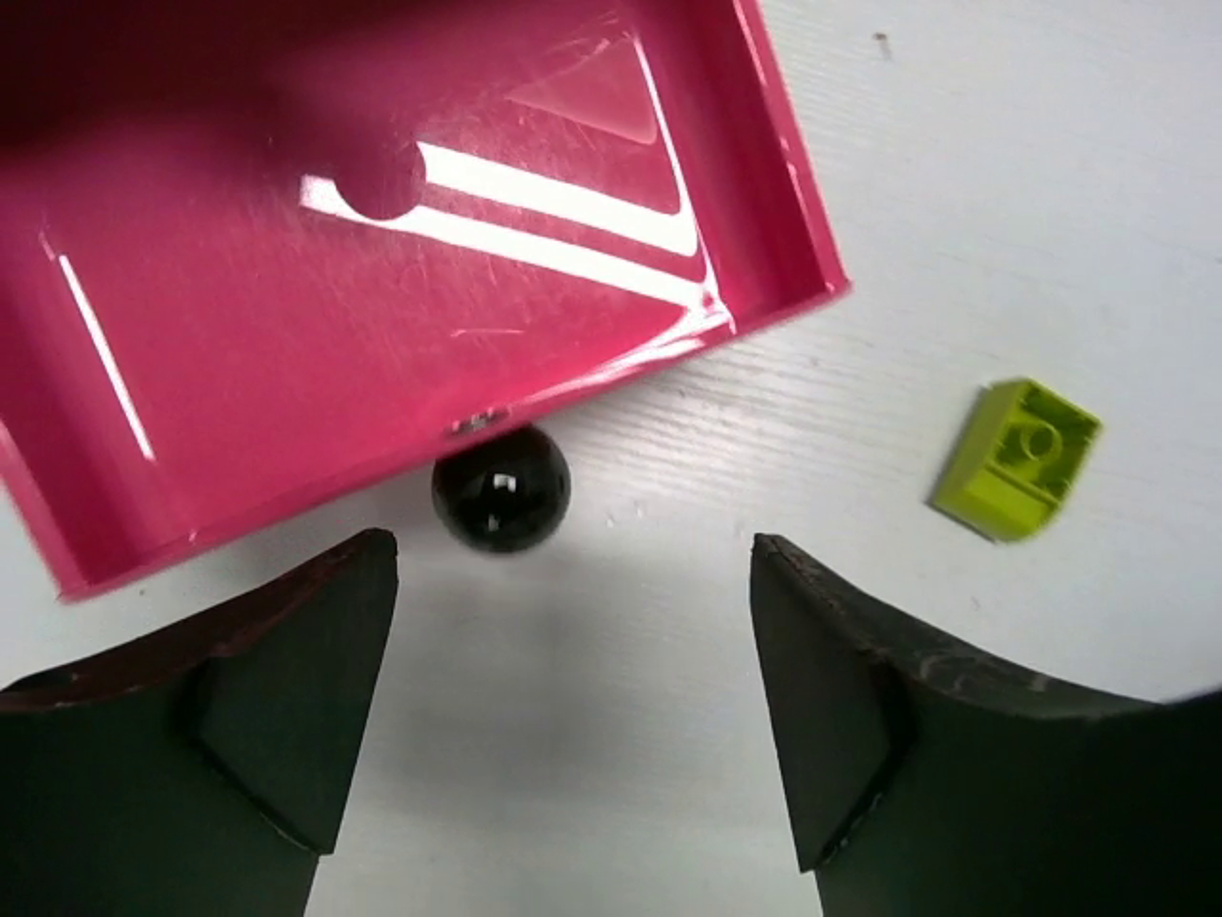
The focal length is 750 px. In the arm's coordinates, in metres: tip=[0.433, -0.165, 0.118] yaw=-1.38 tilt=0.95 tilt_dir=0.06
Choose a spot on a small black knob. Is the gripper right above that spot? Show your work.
Small black knob: pixel (499, 491)
Where the gripper would land: (560, 545)
Offset right in the image: about -0.014 m
Offset up in the image: about 0.012 m
Image right, in the arm's axes = (cos(yaw), sin(yaw)) = (cos(-1.38), sin(-1.38)) = (0.190, -0.982)
Image up, in the arm's axes = (-sin(yaw), cos(yaw)) = (0.982, 0.190)
Move = offset right * image right + offset up * image up = -0.014 * (0.190, -0.982) + 0.012 * (0.982, 0.190) = (0.009, 0.016) m
Target = tip + move = (0.433, -0.165) + (0.009, 0.016) = (0.442, -0.149) m
Length of the move = sqrt(0.009^2 + 0.016^2) = 0.018 m
Lined up (within 0.02 m)? 0.018 < 0.02, so yes
